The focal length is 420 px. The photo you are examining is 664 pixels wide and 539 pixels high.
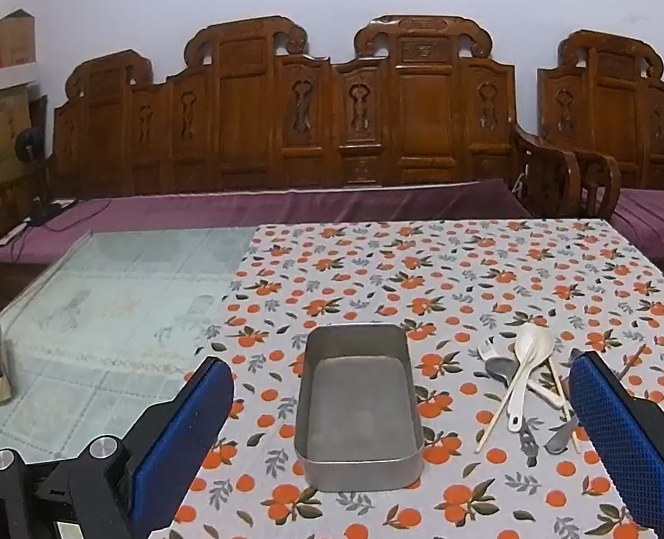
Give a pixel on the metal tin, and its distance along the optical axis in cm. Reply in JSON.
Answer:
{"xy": [360, 413], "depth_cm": 45.8}

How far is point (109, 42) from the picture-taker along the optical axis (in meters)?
1.509

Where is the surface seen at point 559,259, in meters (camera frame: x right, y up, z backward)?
(0.438, 0.015, -0.720)

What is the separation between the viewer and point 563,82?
1.317 metres

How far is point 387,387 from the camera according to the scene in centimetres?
48.9

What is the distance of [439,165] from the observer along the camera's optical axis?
147.1 centimetres

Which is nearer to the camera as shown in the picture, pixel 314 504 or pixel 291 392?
pixel 314 504

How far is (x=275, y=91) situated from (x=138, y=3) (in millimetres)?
820

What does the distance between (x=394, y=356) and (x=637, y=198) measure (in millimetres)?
1295

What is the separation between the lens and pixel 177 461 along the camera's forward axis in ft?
0.280

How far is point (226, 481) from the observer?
1.269ft

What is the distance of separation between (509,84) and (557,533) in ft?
4.948

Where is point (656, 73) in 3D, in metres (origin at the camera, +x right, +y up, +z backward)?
(1.339, 0.826, -1.203)

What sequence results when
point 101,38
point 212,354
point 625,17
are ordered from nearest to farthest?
point 212,354
point 625,17
point 101,38

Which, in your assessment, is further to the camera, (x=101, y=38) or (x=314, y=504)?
(x=101, y=38)

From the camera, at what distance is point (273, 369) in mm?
539

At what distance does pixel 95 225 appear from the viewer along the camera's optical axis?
1382mm

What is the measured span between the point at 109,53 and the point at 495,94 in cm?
170.6
